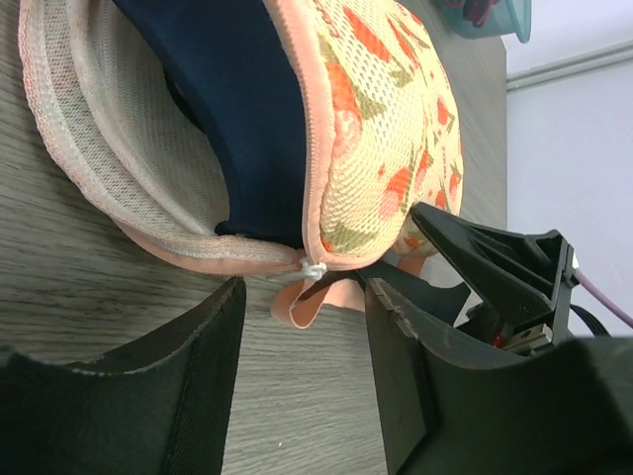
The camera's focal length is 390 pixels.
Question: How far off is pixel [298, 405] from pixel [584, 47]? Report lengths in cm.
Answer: 85.6 centimeters.

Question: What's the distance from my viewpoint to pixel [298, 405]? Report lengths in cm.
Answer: 21.5 centimeters.

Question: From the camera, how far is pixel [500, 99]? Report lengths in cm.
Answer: 69.4 centimeters.

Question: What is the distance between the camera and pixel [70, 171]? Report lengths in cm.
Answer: 12.1 centimeters.

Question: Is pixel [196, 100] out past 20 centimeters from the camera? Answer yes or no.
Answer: No.

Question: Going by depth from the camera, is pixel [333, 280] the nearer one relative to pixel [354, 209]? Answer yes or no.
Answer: No.

